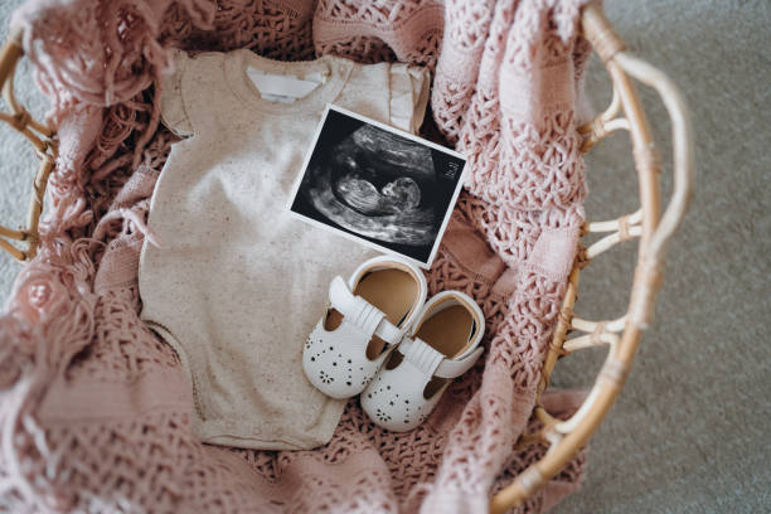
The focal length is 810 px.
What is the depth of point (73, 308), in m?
0.53
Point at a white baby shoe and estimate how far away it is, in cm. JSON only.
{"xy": [363, 325], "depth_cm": 57.2}
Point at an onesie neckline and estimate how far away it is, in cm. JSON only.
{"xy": [286, 68], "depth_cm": 63.6}
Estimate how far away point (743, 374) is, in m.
0.71
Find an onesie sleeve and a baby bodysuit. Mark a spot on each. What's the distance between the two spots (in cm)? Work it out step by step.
Onesie sleeve: at (175, 97), depth ≈ 61.5 cm
Baby bodysuit: at (252, 239), depth ≈ 61.5 cm
Gap in the image plane ≈ 12.3 cm
Depth gap = 61.5 - 61.5 = 0.0 cm
Distance = sqrt(gap in the image plane^2 + depth gap^2) = sqrt(12.3^2 + 0.0^2) = 12.3 cm
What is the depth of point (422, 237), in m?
0.62
